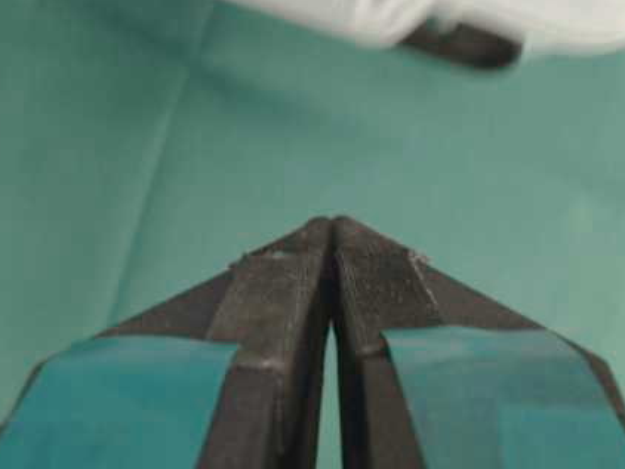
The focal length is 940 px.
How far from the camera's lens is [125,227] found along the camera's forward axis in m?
0.359

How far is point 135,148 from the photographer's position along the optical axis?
1.166ft

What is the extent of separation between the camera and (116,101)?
354 mm

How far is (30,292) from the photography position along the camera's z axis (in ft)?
1.188

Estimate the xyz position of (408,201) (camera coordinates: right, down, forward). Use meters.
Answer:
(0.036, -0.012, 0.356)

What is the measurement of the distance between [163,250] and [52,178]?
1.98 inches

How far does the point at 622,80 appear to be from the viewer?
0.349 metres

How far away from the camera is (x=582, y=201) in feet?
1.162

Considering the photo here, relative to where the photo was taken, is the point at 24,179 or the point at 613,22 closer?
the point at 613,22

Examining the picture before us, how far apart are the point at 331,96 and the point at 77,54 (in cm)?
9.7

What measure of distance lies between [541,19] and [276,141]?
7.02 inches

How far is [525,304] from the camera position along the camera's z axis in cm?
35.9

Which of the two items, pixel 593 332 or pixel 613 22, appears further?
pixel 593 332

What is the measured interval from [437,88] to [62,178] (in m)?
0.146

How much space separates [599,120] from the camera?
1.151 ft

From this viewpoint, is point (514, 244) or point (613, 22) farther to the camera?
point (514, 244)

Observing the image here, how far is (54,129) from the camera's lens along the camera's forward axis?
355 mm

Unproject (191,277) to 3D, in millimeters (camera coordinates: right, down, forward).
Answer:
(-46, 16, 360)

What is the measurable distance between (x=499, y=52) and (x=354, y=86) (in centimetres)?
11.1

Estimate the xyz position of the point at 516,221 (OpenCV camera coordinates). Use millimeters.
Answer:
(77, -5, 356)

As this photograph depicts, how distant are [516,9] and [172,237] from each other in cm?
20.2
